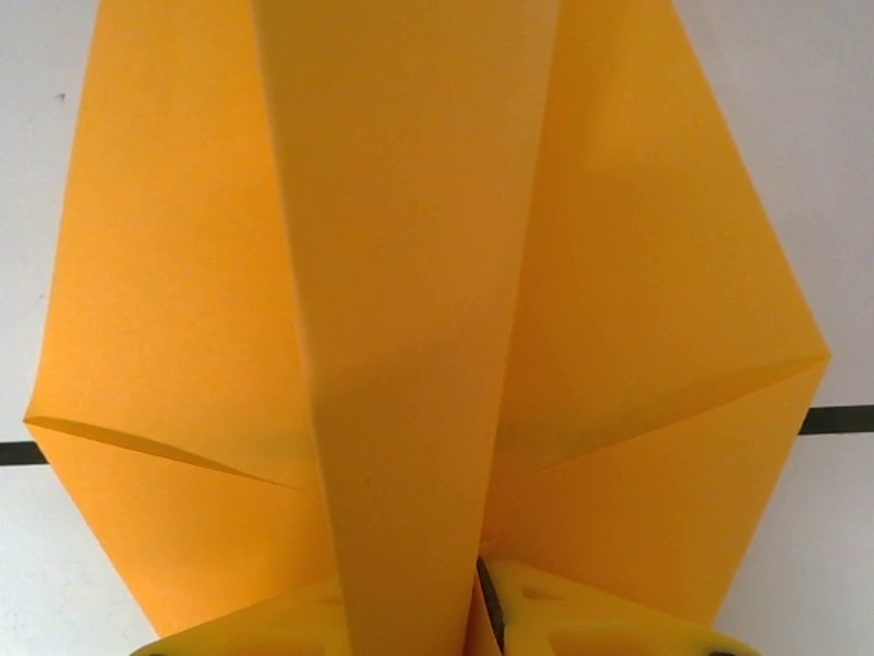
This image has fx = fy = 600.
What two moves in the plane normal to the approach direction would put the TCP in line with the orange-yellow paper plane at <276, 318> (cm)? Round it.
Answer: 2 centimetres left and 4 centimetres up should do it.
